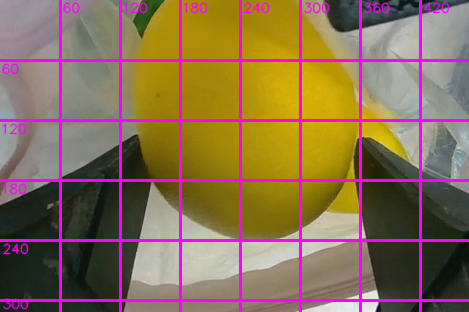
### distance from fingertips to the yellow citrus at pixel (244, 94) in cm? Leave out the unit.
4.8

